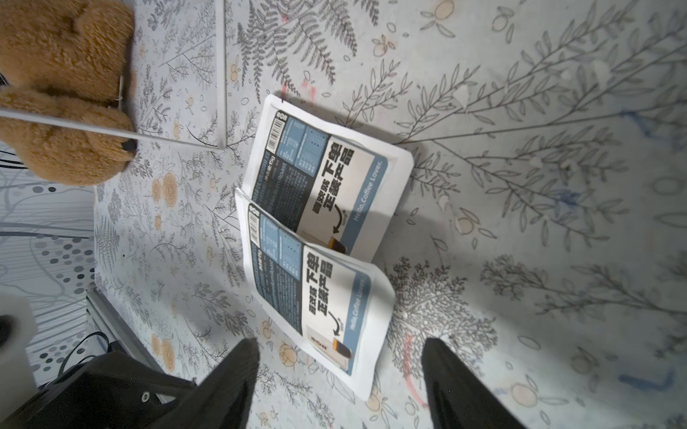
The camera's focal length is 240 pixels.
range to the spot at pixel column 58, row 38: 0.284 metres
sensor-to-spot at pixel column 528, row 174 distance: 0.101 metres
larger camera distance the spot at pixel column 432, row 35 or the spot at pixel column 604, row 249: the spot at pixel column 432, row 35
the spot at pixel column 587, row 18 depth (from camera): 0.089 metres
